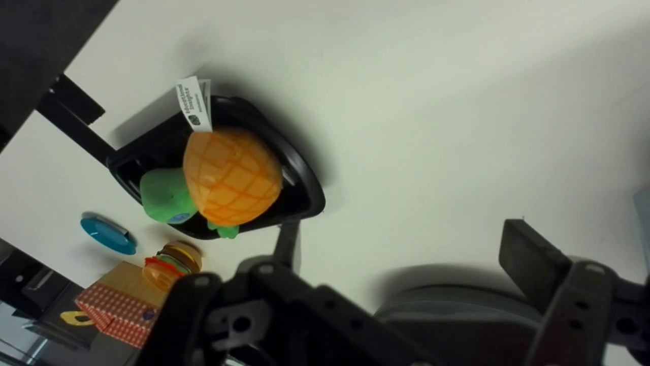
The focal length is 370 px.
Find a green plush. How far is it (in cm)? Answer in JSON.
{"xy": [168, 204], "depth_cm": 38.0}
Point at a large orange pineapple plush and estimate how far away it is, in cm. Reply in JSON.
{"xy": [231, 165], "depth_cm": 28.6}
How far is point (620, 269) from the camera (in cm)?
34.7
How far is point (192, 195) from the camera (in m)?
0.297
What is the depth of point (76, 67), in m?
0.347
